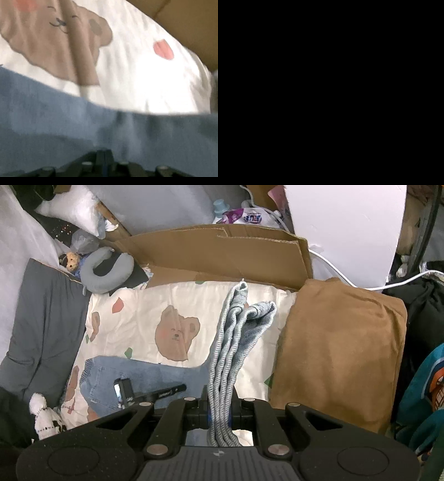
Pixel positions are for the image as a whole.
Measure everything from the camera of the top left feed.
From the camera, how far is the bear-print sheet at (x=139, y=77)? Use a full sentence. From where the picture was taken, the bear-print sheet at (x=139, y=77) is about 249 millimetres away.
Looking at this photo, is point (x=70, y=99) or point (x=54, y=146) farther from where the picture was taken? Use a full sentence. Of the two, point (x=70, y=99) and point (x=54, y=146), the farther is point (x=70, y=99).
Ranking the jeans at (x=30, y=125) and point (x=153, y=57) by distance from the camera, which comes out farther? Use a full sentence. Between the jeans at (x=30, y=125) and point (x=153, y=57), the greater distance from the camera belongs to point (x=153, y=57).
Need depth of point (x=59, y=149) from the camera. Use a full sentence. Seen from the camera, point (x=59, y=149) lies at a depth of 135 millimetres.
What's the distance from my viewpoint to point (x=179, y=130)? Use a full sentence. Point (x=179, y=130) appears at a camera distance of 175 millimetres.
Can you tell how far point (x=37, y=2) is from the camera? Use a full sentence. In this image, the depth of point (x=37, y=2) is roughly 212 millimetres.
